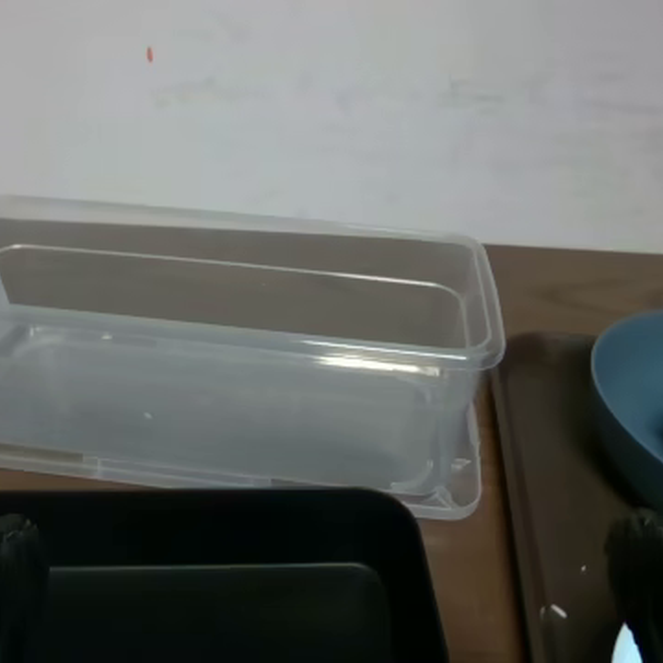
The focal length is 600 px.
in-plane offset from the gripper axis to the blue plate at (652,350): right: 21.2 cm, then down: 10.7 cm
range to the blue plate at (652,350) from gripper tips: 35.9 cm
